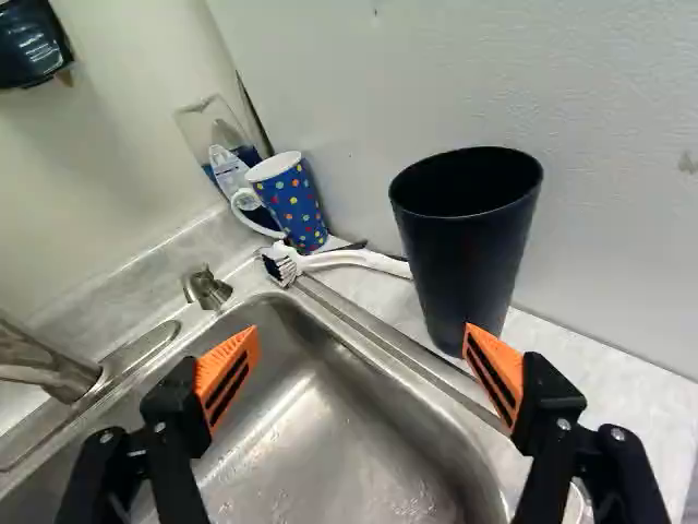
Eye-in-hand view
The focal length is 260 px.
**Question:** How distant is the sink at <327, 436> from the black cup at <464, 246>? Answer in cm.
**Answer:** 40.3 cm.

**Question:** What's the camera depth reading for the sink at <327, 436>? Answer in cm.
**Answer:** 41.7 cm.

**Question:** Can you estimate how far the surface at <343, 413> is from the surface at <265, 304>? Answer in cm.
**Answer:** 22.1 cm.

